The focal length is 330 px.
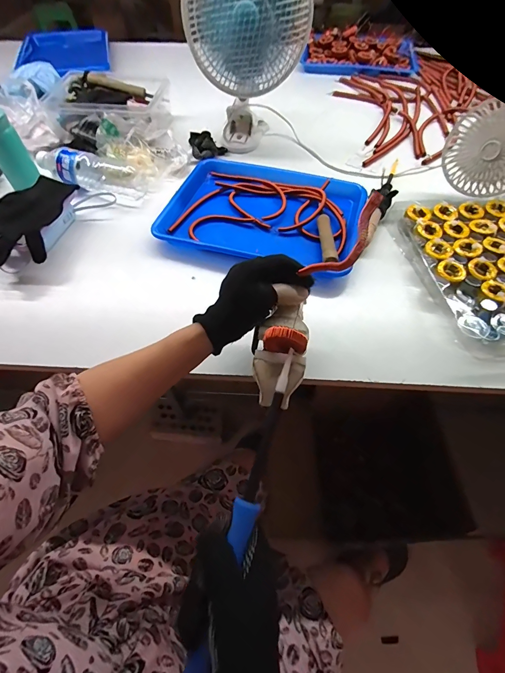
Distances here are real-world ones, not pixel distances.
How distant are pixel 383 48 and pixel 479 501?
1.453 m

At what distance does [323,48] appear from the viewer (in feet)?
3.367

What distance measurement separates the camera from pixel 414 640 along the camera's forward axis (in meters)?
1.017

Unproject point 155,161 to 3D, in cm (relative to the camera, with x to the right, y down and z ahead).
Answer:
(-19.9, -35.7, 67.8)

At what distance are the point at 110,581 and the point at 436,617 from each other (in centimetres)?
108.9

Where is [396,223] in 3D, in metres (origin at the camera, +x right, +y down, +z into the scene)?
(0.257, -0.202, 0.592)

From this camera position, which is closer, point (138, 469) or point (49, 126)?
point (49, 126)

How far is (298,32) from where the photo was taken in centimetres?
57.4

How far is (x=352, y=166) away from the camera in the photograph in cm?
70.3

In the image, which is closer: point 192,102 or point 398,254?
point 398,254

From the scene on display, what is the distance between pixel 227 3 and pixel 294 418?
2.854 ft

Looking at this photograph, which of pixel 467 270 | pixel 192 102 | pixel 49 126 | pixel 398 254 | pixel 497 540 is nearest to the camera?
pixel 467 270

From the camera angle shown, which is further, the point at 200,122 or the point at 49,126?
the point at 200,122

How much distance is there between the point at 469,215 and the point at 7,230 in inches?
29.00

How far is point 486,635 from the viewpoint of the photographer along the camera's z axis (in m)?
0.867

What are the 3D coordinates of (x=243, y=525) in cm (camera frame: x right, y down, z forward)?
(-0.8, 16.2, 28.4)

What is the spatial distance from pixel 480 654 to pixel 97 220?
4.518 feet

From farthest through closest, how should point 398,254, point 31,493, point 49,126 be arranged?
point 49,126 > point 398,254 > point 31,493

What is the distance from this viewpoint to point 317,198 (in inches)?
23.96

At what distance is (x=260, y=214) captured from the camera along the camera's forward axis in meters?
0.598

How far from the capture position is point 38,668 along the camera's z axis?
201mm

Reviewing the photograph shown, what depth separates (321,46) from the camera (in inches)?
40.75

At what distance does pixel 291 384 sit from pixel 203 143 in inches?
23.65
